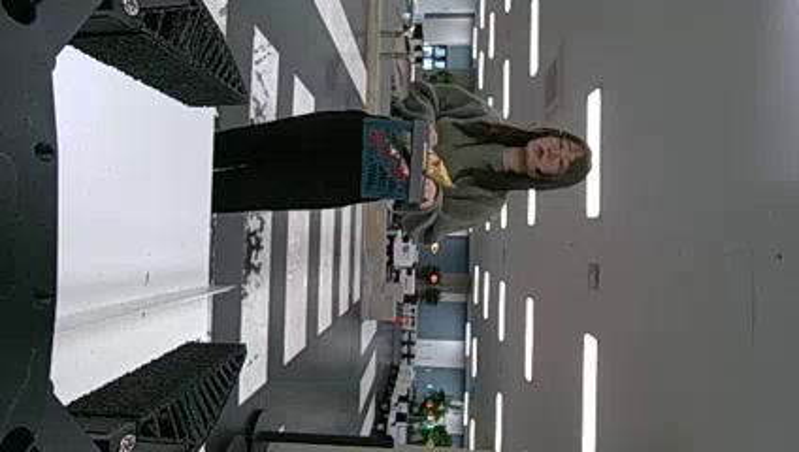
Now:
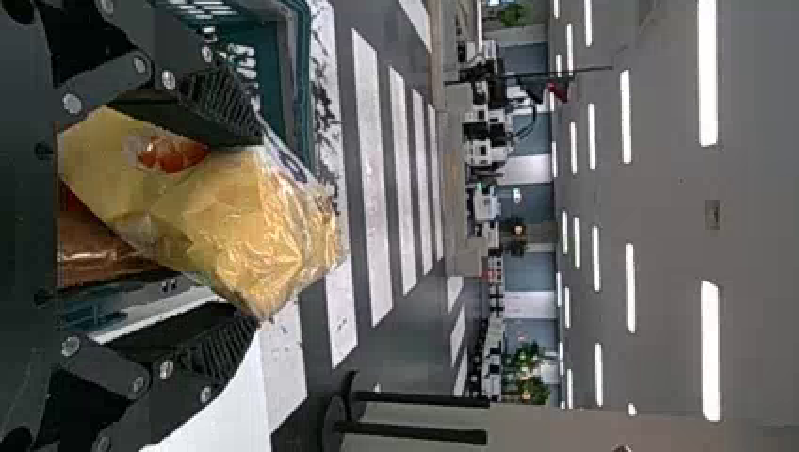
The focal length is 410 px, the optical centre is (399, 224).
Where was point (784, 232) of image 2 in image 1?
[643, 295]
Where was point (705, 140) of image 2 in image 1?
[590, 213]
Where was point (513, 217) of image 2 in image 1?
[430, 266]
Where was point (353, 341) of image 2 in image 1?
[262, 379]
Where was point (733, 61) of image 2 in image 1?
[612, 151]
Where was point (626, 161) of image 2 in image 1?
[530, 223]
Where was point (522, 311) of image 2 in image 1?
[433, 359]
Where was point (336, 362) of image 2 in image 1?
[242, 398]
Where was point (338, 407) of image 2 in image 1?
[240, 447]
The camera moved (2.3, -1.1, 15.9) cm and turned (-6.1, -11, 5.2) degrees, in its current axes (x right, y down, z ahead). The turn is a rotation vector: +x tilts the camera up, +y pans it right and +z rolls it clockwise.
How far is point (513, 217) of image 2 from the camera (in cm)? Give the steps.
Same point in image 1: (430, 266)
Lens distortion: small
With the camera's turn undone = (430, 266) rotated by (6.1, 11, -5.2) degrees = (513, 216)
Disparity in y = 216 - 217 = -1 px, too small to triangulate
Depth ~ 1337.8 cm
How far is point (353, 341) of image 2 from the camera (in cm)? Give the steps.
Same point in image 1: (262, 379)
Lens distortion: small
With the camera's turn undone = (262, 379) rotated by (6.1, 11, -5.2) degrees = (360, 333)
Disparity in y = 333 - 341 = -8 px, too small to triangulate
Depth ~ 274.8 cm
